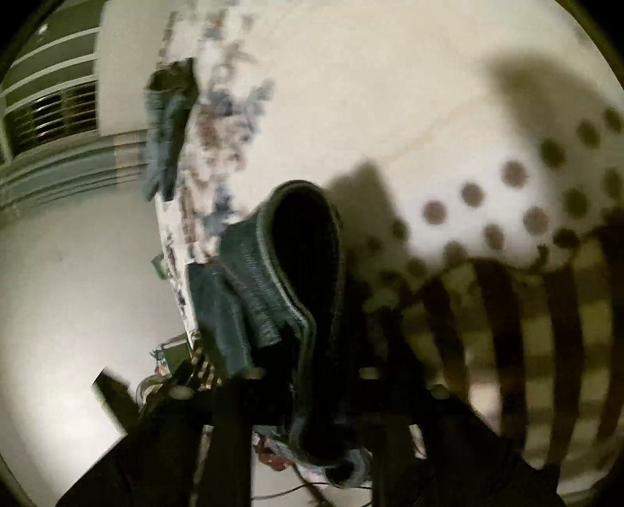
Depth estimate for pixel (141,259), please. (in metres) Answer in JSON. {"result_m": 1.74}
Depth estimate for pixel (110,327), please. (in metres) Answer in JSON. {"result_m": 1.45}
Depth estimate for pixel (135,223), please. (in metres) Answer in JSON. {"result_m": 1.79}
